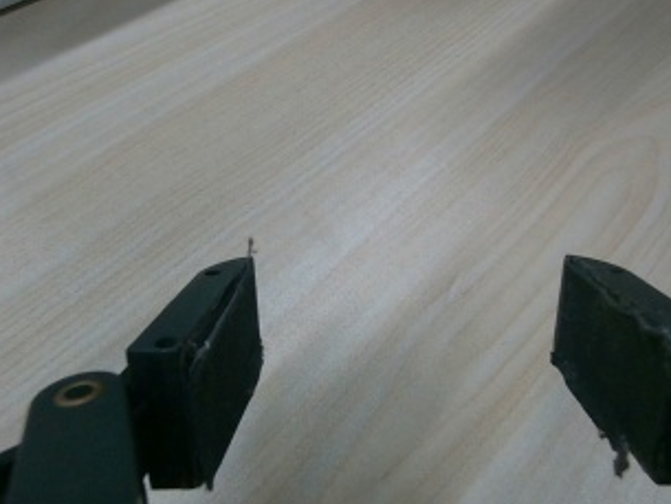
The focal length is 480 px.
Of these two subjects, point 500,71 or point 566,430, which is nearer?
point 566,430

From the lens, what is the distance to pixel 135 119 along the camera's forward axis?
0.543 ft

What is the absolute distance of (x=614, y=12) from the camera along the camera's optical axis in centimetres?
21.2

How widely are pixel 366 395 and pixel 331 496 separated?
2.5 centimetres

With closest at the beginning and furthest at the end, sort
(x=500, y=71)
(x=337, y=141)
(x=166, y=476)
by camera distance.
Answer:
(x=166, y=476)
(x=337, y=141)
(x=500, y=71)

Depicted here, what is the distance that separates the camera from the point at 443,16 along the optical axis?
202 millimetres

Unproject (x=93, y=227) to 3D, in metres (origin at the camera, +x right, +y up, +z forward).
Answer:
(-0.071, 0.007, 0.145)

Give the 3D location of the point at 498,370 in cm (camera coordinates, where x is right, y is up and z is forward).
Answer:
(4.5, -3.3, 12.9)

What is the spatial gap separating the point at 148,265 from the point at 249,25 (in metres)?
0.108

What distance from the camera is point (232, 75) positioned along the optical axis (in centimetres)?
17.8

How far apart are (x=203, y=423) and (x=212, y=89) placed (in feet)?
0.440

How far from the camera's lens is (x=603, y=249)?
0.150 metres

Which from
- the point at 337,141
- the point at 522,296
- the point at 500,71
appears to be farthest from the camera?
the point at 500,71

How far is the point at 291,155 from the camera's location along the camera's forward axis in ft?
0.531

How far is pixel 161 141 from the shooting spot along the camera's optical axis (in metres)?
0.162

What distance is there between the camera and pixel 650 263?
14.9cm

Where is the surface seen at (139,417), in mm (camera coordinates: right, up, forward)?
(-27, -23, 69)

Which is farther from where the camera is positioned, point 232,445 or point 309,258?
point 309,258

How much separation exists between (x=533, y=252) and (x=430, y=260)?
0.113ft

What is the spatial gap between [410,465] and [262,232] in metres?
0.078

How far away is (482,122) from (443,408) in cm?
10.6

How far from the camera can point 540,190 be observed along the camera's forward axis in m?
0.160

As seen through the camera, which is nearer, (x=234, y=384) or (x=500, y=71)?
(x=234, y=384)
